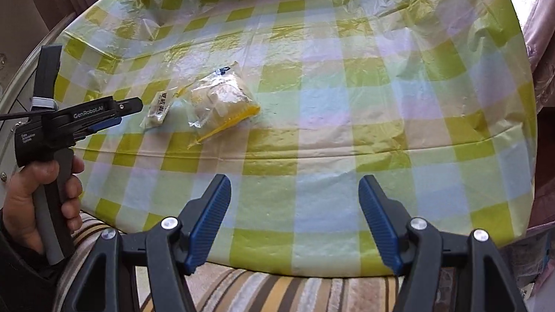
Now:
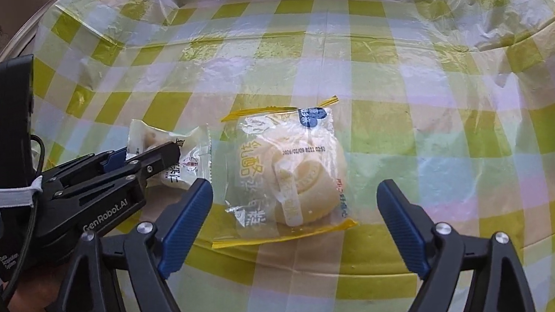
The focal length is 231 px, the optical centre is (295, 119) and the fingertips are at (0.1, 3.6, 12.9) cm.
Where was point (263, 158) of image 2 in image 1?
[202, 95]
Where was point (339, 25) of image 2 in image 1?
[267, 22]
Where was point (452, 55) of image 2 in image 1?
[351, 26]
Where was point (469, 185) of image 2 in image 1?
[343, 103]
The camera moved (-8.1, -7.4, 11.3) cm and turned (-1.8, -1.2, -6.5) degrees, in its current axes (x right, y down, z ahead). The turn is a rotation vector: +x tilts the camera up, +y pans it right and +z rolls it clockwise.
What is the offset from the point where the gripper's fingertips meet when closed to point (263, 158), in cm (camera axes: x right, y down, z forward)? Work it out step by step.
Same point in image 1: (202, 95)
Lens distortion: too large to triangulate
Depth by eye ≈ 14.0 cm
Right of the camera = (x - centre x) · depth / focal length = (263 - 295) · 14.0 / 231 = -1.9 cm
Down from the camera = (y - centre y) · depth / focal length = (158 - 119) · 14.0 / 231 = 2.4 cm
Offset = (right, down, depth) - fingertips = (-1.9, 2.4, 14.0) - (0.1, 3.6, 12.9) = (-2.0, -1.2, 1.1) cm
Would the fingertips close on that exact spot? maybe
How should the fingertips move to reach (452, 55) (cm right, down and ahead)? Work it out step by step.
Same point in image 1: (351, 26)
Lens distortion: too large to triangulate
Depth by eye ≈ 23.4 cm
Right of the camera ≈ 19.9 cm
Down from the camera ≈ -8.1 cm
Offset = (right, down, depth) - fingertips = (19.9, -8.1, 23.4) - (0.1, 3.6, 12.9) = (19.8, -11.7, 10.5) cm
Would the fingertips close on that exact spot? no
